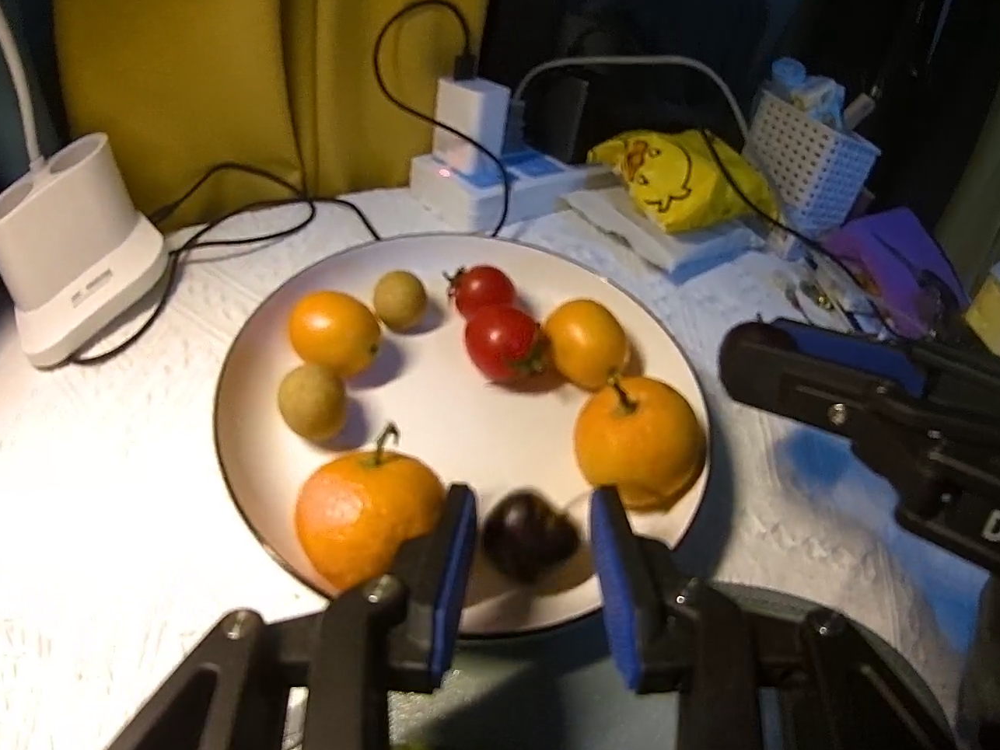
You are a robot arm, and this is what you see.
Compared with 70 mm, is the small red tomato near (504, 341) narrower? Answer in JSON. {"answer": true}
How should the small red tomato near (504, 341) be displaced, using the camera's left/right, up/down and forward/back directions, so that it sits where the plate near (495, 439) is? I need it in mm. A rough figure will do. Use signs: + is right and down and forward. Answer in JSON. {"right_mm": -3, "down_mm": 35, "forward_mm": -2}
